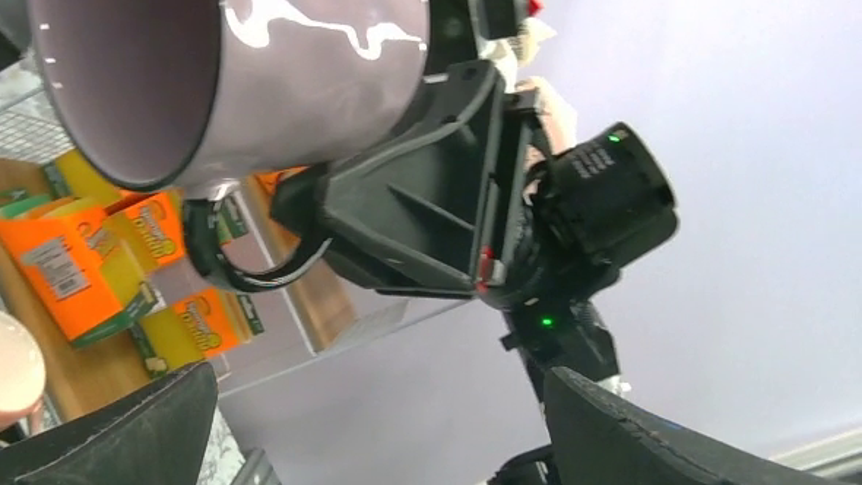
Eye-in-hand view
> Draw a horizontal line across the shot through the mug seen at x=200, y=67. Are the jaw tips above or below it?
below
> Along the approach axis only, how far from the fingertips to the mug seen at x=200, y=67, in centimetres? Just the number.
9.8
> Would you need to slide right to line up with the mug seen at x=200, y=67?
no
